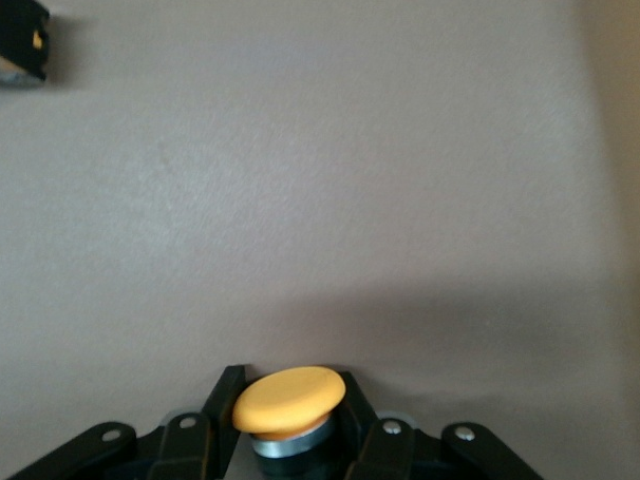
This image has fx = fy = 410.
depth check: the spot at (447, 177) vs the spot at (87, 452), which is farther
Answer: spot at (447, 177)
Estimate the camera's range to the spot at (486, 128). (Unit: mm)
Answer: 154
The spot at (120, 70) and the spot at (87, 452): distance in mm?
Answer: 138
